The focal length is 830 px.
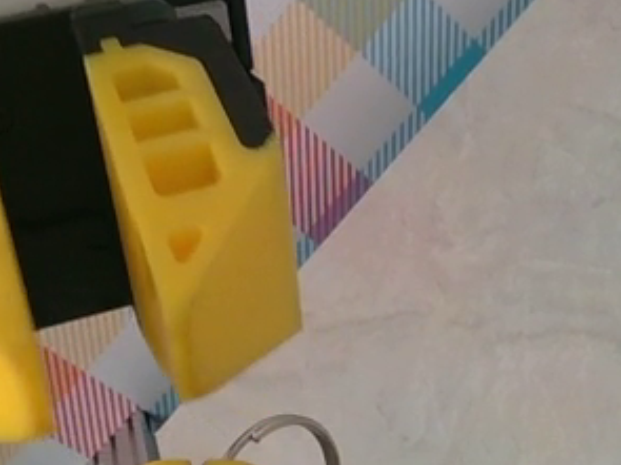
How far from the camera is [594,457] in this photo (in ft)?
1.541

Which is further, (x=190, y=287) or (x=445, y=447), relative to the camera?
(x=445, y=447)

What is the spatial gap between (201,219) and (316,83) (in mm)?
726

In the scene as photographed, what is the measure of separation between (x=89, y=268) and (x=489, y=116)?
0.601 m

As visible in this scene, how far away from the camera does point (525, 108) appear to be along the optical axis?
70.0 centimetres

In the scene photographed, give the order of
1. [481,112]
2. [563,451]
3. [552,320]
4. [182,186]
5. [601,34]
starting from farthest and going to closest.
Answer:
[481,112]
[601,34]
[552,320]
[563,451]
[182,186]

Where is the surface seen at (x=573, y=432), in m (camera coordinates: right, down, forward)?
(0.143, 0.110, 0.488)

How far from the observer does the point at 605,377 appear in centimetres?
49.5

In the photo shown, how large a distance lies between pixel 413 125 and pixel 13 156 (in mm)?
739

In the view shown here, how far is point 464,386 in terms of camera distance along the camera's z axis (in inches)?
22.36

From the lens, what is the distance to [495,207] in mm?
654

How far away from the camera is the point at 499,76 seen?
2.487 ft

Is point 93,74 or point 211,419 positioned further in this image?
point 211,419

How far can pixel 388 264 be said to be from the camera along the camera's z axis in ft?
2.337

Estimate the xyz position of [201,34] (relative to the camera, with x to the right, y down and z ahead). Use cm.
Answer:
(-2.0, -3.7, 15.1)

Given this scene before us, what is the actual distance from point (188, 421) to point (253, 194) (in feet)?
2.349

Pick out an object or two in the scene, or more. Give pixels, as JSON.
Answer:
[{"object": "small wire ring", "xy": [283, 438]}]

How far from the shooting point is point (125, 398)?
2.918ft
